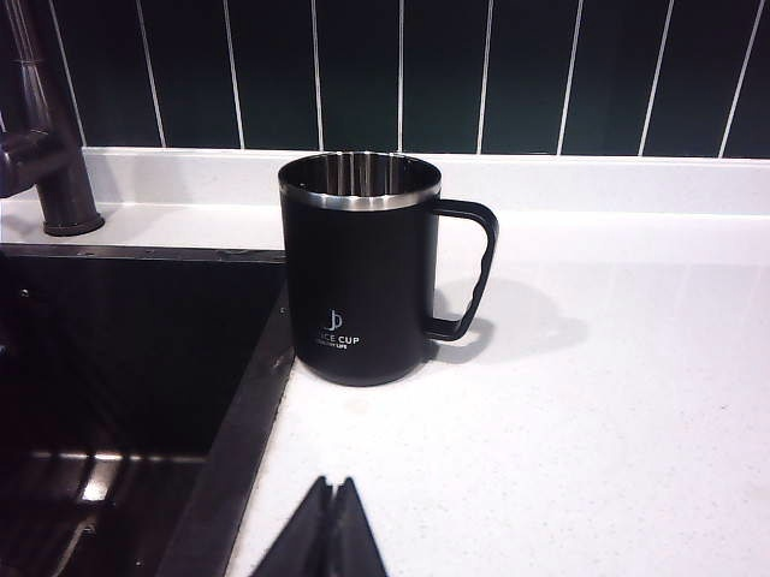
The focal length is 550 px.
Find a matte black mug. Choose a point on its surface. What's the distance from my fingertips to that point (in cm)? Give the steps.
Where the fingertips would meet: pixel (340, 499), depth ≈ 9.6 cm
Matte black mug: pixel (359, 271), depth ≈ 26.2 cm
Forward = object depth - fingertip depth = 26.2 - 9.6 = 16.6 cm
Right of the fingertips ≈ -0.7 cm
Down from the fingertips ≈ -4.5 cm
Total distance = √(forward² + right² + down²) = √(16.6² + (-0.7)² + (-4.5)²) = 17.2 cm
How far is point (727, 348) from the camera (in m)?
0.339
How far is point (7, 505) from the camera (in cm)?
46.9
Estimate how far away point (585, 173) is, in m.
0.527
